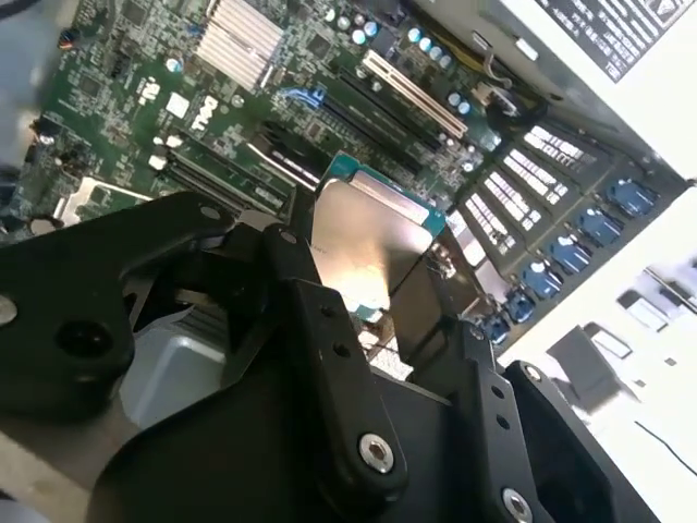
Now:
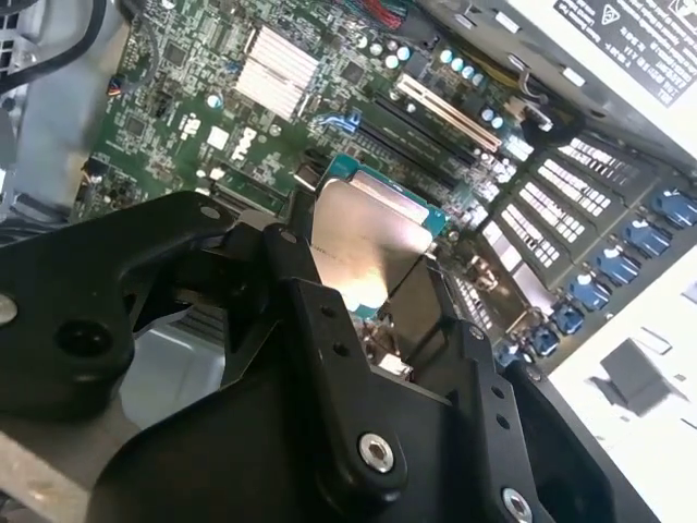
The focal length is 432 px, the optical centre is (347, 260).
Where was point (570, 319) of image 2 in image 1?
[521, 308]
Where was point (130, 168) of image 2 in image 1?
[83, 130]
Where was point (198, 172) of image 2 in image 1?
[155, 139]
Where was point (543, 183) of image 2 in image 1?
[508, 173]
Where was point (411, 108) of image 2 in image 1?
[377, 87]
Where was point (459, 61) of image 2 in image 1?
[426, 41]
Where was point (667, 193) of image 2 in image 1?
[621, 182]
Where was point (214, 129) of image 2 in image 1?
[173, 95]
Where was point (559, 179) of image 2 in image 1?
[522, 169]
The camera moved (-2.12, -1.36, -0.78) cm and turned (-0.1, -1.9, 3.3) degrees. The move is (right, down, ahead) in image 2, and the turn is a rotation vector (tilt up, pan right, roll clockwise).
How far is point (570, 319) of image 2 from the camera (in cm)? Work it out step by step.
Same point in image 1: (521, 308)
Lens distortion: small
With the camera's turn undone = (521, 308) rotated by (0.1, 1.9, -3.3) degrees = (540, 297)
Disparity in x = 540 - 570 = -30 px
Pixels from centre = 540 - 347 = 193 px
Depth = (focal length × move right - pixels from centre × move ahead) / disparity = (432 × (-2.12) - 193 × (-0.78)) / (-30) = (-915.84 - (-150.54)) / (-30) = -765.3 / (-30) = 25.5 cm
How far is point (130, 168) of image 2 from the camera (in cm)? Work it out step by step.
Same point in image 1: (83, 130)
Lens distortion: small
With the camera's turn undone = (83, 130) rotated by (0.1, 1.9, -3.3) degrees = (95, 146)
Disparity in x = 95 - 130 = -35 px
Pixels from centre = 95 - 347 = -252 px
Depth = (focal length × move right - pixels from centre × move ahead) / disparity = (432 × (-2.12) - (-252) × (-0.78)) / (-35) = (-915.84 - 196.56) / (-35) = -1112.4 / (-35) = 31.8 cm
